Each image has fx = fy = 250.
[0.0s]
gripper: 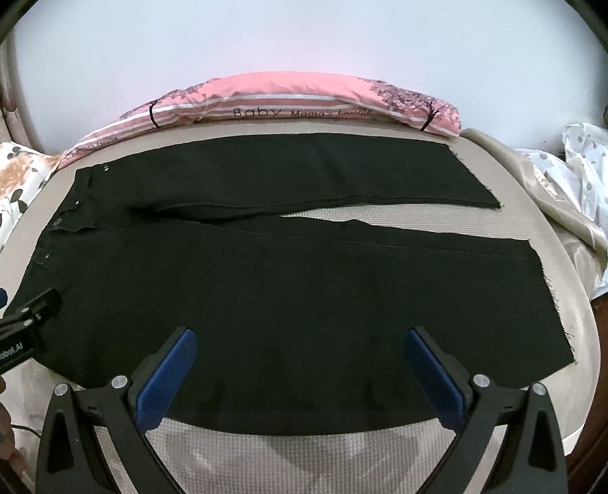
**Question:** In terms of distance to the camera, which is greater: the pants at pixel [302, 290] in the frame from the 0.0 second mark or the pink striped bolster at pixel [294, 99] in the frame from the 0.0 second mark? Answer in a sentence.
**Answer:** My answer is the pink striped bolster.

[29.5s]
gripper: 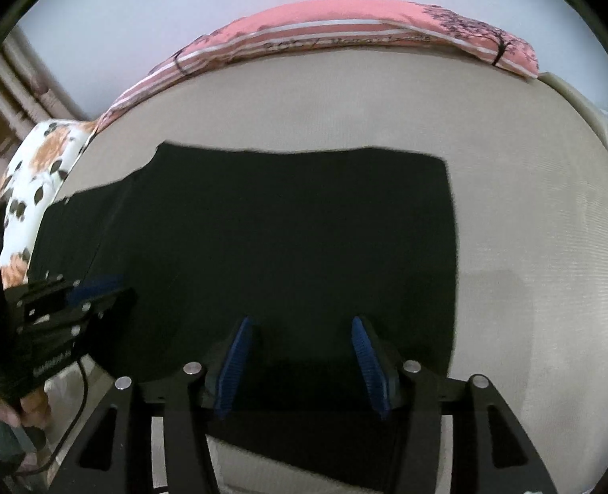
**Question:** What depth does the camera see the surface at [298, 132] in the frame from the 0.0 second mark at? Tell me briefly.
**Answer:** Somewhere near 0.405 meters.

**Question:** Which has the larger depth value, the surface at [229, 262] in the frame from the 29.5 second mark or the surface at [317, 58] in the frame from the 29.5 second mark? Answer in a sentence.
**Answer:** The surface at [317, 58] in the frame from the 29.5 second mark is farther.

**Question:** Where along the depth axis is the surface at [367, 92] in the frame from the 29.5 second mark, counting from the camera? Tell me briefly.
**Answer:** About 0.223 meters from the camera.

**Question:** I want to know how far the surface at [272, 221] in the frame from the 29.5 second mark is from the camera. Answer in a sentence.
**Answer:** That's 0.160 meters.

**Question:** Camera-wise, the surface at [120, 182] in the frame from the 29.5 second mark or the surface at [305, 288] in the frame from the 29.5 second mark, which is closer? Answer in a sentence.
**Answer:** Pretty sure it's the surface at [305, 288] in the frame from the 29.5 second mark.

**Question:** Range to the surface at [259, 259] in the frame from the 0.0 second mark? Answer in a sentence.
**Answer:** The camera is 0.226 meters from the surface at [259, 259] in the frame from the 0.0 second mark.

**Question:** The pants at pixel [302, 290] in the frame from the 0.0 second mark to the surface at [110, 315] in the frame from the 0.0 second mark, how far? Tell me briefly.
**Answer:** 0.191 meters

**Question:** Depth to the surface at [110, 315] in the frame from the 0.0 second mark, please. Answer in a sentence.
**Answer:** I'd estimate 0.176 meters.

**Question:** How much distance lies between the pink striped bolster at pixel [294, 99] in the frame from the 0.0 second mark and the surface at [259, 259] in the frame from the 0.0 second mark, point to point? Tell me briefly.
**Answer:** Estimated: 0.337 meters.

